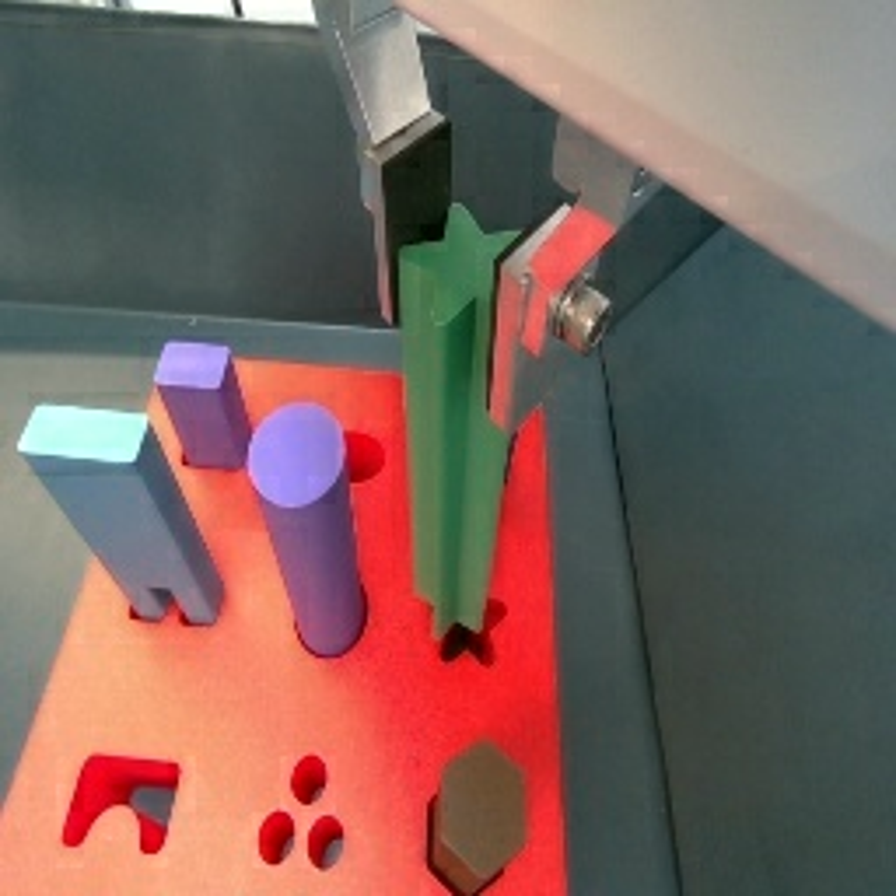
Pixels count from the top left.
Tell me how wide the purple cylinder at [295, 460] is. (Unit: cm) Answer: ~2.8 centimetres
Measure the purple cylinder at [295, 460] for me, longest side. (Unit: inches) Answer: ~4.0 inches
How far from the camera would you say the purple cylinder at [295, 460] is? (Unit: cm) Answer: ~18.2 centimetres
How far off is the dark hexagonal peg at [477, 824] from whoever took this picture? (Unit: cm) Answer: ~18.2 centimetres
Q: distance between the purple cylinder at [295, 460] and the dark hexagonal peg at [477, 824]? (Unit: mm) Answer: ~110 millimetres
